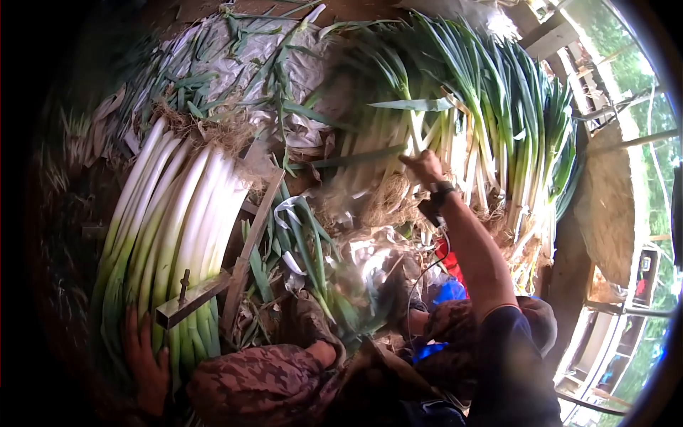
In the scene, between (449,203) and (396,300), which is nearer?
(449,203)

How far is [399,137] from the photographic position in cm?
59.2

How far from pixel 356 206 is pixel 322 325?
365mm

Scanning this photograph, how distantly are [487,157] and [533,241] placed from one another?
39.1 centimetres

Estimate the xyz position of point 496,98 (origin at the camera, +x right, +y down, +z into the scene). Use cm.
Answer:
(47.8, -40.5, 55.1)

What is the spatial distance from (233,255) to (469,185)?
0.762 meters

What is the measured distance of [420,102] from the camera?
53.5 cm

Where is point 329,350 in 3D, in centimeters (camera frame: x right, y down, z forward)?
(-7.5, 37.0, 52.1)

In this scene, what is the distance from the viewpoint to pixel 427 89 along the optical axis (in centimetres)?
57.4

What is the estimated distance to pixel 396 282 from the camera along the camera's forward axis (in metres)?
0.645

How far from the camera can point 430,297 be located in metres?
0.702

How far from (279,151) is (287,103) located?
0.170 meters

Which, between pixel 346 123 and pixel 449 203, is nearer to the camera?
pixel 449 203

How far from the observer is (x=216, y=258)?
386mm

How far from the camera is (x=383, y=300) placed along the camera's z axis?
2.114ft

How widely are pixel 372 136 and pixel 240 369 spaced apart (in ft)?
2.161

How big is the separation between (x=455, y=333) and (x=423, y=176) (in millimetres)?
353

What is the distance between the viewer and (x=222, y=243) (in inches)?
15.63

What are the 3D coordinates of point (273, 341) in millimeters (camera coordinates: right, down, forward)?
(-278, 416, 608)

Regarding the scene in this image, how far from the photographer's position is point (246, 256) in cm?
43.7
